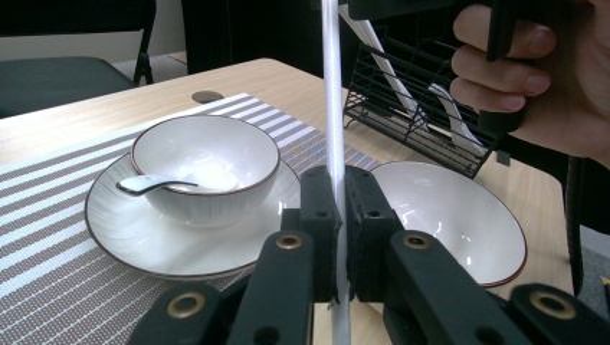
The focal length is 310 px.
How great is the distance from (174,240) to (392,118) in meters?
0.368

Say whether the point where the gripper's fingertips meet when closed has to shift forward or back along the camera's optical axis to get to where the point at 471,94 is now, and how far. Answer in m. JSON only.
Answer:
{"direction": "forward", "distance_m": 0.076}

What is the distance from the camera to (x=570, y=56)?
166mm

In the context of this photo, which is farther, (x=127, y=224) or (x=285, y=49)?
(x=285, y=49)

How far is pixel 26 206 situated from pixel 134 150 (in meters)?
0.122

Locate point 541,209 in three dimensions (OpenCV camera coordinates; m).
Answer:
(0.315, 0.049, 0.413)

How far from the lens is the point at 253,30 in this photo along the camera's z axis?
1.425 meters

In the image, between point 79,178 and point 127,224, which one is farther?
point 79,178

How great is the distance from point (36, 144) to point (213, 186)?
0.222 m

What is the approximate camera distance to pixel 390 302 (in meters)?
0.078

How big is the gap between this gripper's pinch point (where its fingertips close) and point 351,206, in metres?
0.027

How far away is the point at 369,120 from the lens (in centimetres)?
47.4

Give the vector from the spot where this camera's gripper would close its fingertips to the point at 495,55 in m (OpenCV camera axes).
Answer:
(0.077, -0.061, 0.027)

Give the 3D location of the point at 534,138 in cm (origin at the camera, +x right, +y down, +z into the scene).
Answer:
(14.5, -2.1, 19.6)

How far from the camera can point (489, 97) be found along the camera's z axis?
18.2cm

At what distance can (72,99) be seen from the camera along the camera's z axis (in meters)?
0.823

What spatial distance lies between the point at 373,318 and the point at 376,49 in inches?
12.40

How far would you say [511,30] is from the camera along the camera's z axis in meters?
0.141

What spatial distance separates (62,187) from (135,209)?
80 mm

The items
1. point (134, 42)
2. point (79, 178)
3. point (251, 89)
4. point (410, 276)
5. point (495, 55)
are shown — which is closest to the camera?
point (410, 276)

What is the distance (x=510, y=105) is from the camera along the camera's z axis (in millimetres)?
177

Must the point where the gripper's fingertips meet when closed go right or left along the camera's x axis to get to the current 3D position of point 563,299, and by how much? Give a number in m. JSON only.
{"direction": "right", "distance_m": 0.036}

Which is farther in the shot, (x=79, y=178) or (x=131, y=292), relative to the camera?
(x=79, y=178)

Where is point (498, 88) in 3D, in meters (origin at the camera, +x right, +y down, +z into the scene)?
(0.109, -0.048, 0.175)

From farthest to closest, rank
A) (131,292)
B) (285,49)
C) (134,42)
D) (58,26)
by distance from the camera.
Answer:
(134,42) > (285,49) > (58,26) > (131,292)

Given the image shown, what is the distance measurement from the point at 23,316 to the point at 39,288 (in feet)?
0.066

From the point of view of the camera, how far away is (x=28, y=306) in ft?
0.673
